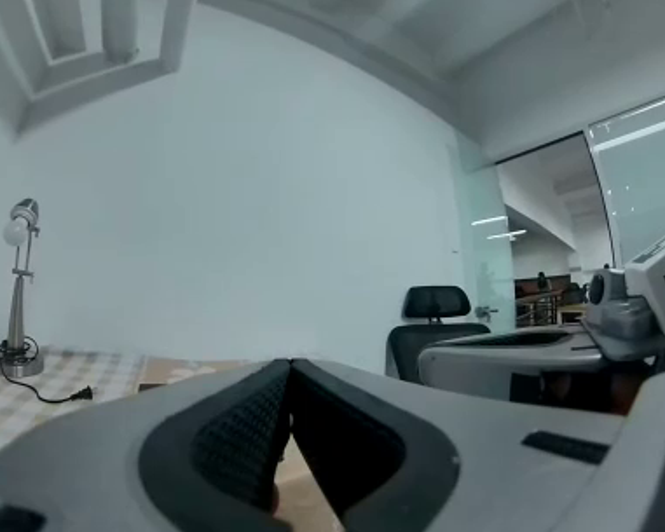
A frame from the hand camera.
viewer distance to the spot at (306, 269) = 108.0 cm
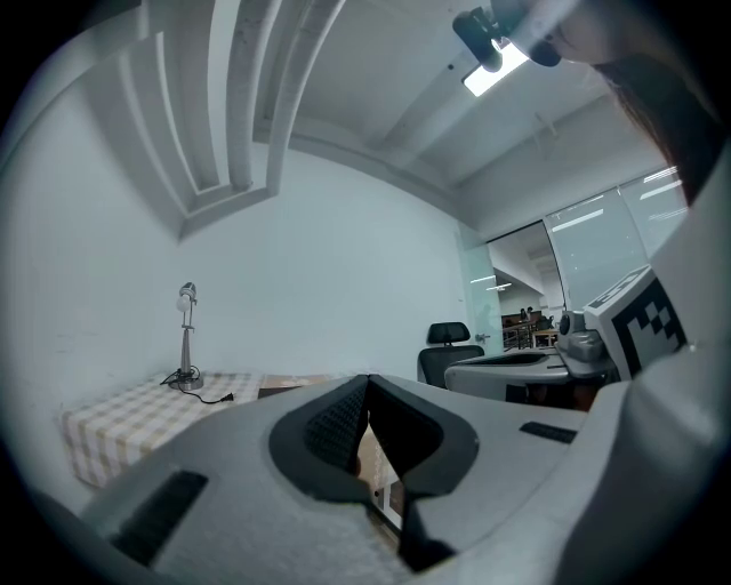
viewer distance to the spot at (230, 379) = 63.1 cm
